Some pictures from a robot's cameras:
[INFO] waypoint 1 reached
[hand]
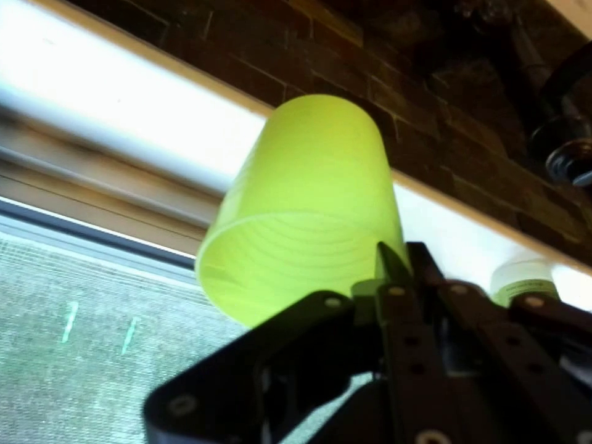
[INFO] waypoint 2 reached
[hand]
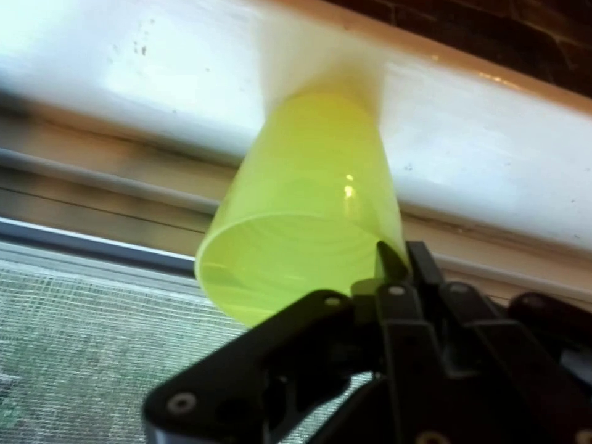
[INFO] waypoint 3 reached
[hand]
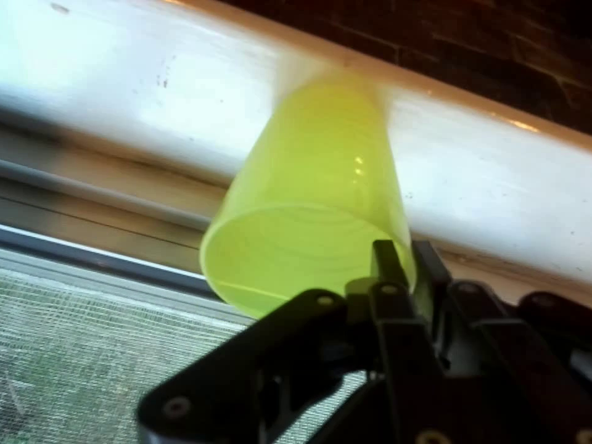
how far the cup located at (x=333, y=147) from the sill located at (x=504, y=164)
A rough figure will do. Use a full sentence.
In the real scene, the cup located at (x=333, y=147) and the sill located at (x=504, y=164) are separated by 103 millimeters, point to point.

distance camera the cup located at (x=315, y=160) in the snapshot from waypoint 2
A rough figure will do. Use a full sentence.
The depth of the cup located at (x=315, y=160) in the snapshot from waypoint 2 is 163 millimeters.

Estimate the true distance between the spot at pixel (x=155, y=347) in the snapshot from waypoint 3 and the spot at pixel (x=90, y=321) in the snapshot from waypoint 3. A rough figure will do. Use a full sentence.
Between the spot at pixel (x=155, y=347) in the snapshot from waypoint 3 and the spot at pixel (x=90, y=321) in the snapshot from waypoint 3, the distance is 38 millimeters.

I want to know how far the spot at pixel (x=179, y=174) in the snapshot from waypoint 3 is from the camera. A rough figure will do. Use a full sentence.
The estimated depth of the spot at pixel (x=179, y=174) in the snapshot from waypoint 3 from the camera is 254 millimeters.

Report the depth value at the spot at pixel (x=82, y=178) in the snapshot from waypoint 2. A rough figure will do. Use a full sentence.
Measured from the camera, the spot at pixel (x=82, y=178) in the snapshot from waypoint 2 is 228 millimeters away.

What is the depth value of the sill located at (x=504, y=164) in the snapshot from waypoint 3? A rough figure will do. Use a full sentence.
The range from the camera to the sill located at (x=504, y=164) in the snapshot from waypoint 3 is 218 millimeters.

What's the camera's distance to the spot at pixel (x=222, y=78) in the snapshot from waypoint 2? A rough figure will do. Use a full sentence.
Seen from the camera, the spot at pixel (x=222, y=78) in the snapshot from waypoint 2 lies at a depth of 198 millimeters.

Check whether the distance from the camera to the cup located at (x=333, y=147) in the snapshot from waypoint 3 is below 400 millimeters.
Yes

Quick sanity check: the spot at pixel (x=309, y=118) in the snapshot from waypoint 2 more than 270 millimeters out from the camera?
No

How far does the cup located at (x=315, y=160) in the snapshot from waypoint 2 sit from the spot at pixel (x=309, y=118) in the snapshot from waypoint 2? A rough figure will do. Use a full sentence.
The distance of the spot at pixel (x=309, y=118) in the snapshot from waypoint 2 from the cup located at (x=315, y=160) in the snapshot from waypoint 2 is about 31 millimeters.

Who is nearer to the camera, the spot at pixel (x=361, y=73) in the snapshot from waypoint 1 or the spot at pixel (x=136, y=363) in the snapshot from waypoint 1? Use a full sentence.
The spot at pixel (x=361, y=73) in the snapshot from waypoint 1 and the spot at pixel (x=136, y=363) in the snapshot from waypoint 1 differ in depth, and the closer of them is the spot at pixel (x=136, y=363) in the snapshot from waypoint 1.

